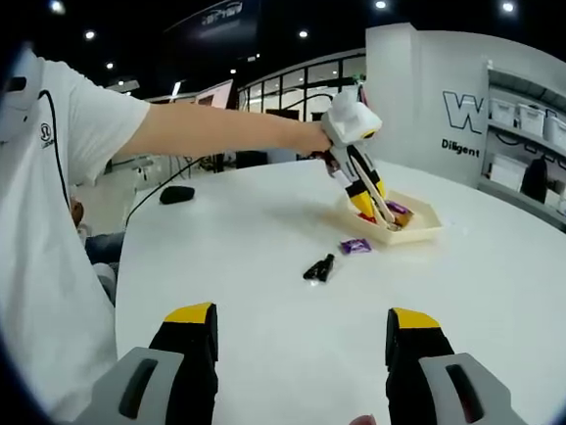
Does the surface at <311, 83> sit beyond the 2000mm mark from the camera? yes
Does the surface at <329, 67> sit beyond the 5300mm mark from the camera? no
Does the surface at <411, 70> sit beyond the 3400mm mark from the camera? no
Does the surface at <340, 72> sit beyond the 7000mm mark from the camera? no
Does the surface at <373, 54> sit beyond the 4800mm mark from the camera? no
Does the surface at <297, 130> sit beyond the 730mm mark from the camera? no
